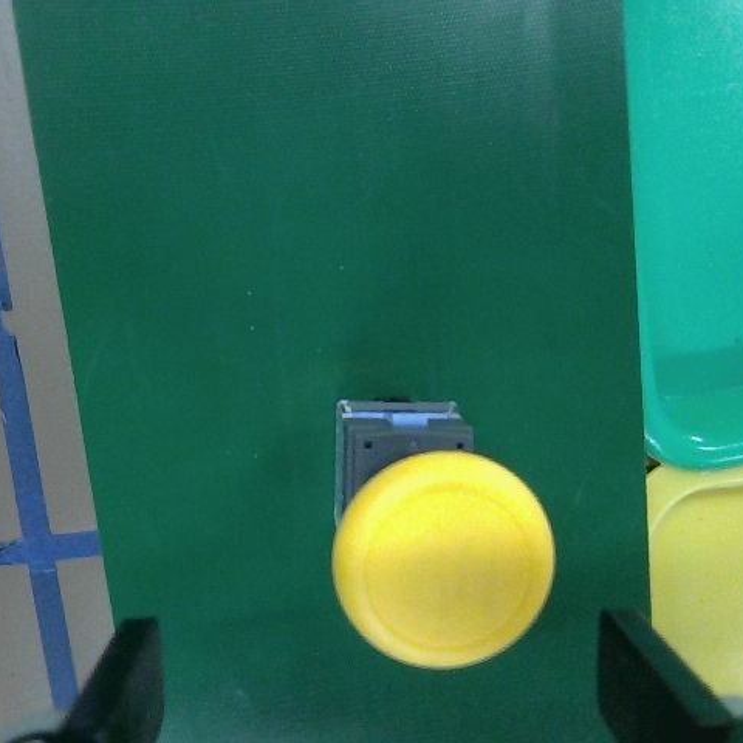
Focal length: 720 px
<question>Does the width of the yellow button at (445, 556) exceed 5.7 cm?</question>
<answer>No</answer>
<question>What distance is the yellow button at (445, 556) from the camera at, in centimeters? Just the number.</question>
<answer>13.4</answer>
